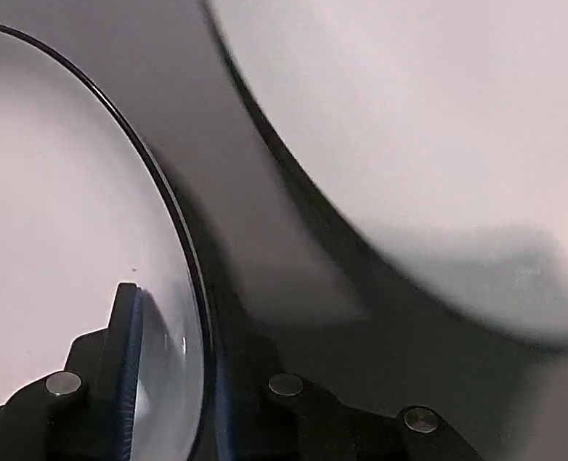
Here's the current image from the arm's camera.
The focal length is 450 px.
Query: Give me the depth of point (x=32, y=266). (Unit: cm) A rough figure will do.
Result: It's 13 centimetres away.
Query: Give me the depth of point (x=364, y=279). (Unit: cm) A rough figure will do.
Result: It's 12 centimetres away.
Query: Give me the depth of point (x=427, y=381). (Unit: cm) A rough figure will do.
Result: It's 12 centimetres away.
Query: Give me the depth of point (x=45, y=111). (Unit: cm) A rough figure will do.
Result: It's 11 centimetres away.
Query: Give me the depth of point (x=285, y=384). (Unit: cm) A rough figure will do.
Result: It's 8 centimetres away.
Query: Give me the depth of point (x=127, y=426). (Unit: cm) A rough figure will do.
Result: It's 7 centimetres away.
